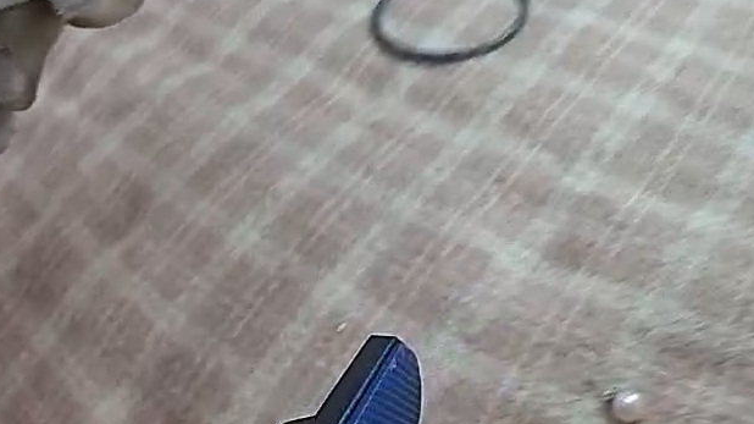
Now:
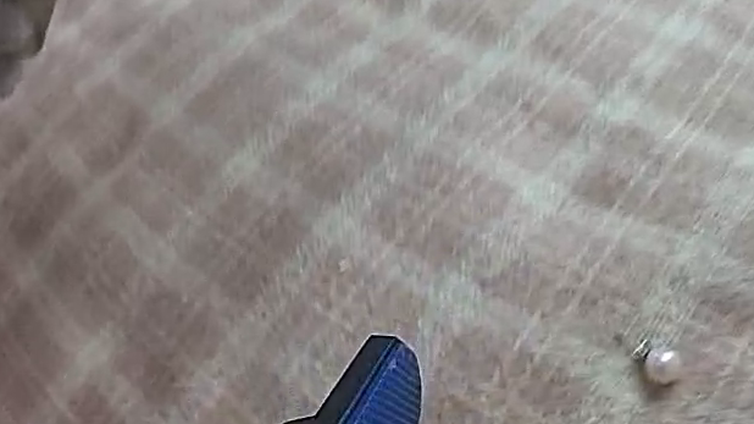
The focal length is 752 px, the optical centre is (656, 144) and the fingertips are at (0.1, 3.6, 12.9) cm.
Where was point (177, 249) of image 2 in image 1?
[187, 313]
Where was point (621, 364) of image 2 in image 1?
[592, 406]
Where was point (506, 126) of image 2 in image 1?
[482, 198]
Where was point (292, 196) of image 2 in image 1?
[291, 264]
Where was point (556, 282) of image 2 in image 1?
[532, 337]
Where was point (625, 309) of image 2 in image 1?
[593, 359]
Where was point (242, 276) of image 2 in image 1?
[250, 337]
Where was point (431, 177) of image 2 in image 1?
[416, 246]
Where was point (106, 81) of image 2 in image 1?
[108, 157]
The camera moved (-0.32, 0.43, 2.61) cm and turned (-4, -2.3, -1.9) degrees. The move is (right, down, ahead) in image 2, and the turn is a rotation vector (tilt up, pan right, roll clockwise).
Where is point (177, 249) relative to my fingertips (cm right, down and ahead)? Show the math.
In image 1: (187, 313)
Lens distortion: too large to triangulate
Depth ≈ 19.1 cm
Right of the camera ≈ -14.4 cm
Down from the camera ≈ 3.1 cm
Offset = (right, down, depth) - fingertips = (-14.4, 3.1, 19.1) - (0.1, 3.6, 12.9) = (-14.5, -0.5, 6.2) cm
If I closed now, would that point be between the fingertips? no
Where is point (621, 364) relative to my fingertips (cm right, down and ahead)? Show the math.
In image 1: (592, 406)
Lens distortion: too large to triangulate
Depth ≈ 17.5 cm
Right of the camera ≈ -0.8 cm
Down from the camera ≈ 5.3 cm
Offset = (right, down, depth) - fingertips = (-0.8, 5.3, 17.5) - (0.1, 3.6, 12.9) = (-0.9, 1.7, 4.6) cm
If I closed now, would that point be between the fingertips? no
